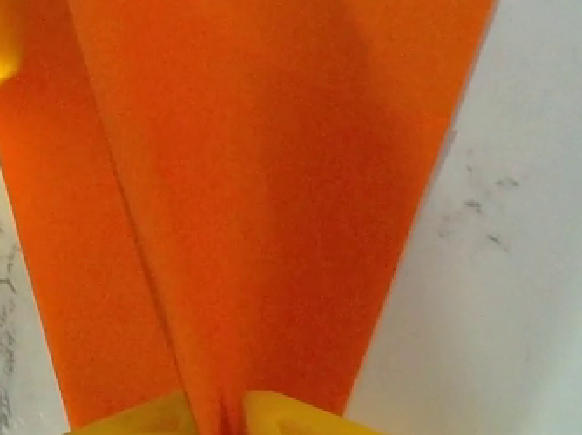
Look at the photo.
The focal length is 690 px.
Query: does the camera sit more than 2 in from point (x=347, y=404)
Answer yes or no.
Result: yes
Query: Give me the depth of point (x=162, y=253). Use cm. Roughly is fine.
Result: The camera is 10 cm from point (x=162, y=253).
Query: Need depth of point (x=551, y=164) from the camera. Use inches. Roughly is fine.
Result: Estimated at 4 in.
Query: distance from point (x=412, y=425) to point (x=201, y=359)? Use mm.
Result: About 29 mm.
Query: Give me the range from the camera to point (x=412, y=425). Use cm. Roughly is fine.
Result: 9 cm from the camera.
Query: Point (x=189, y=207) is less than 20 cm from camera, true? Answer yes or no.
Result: yes
